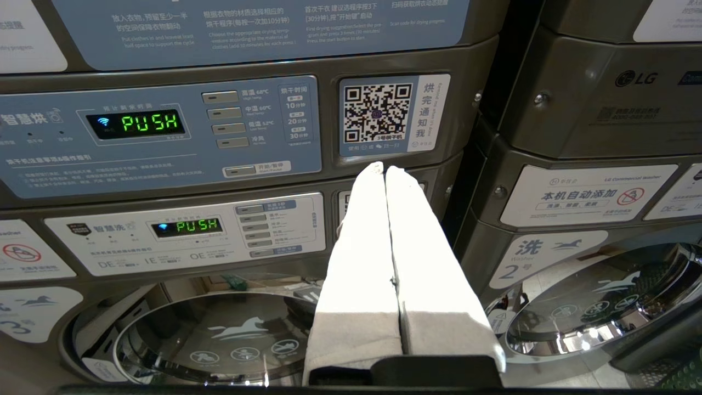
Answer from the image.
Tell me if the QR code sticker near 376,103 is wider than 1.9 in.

Yes

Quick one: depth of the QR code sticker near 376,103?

Estimated at 13.0 in.

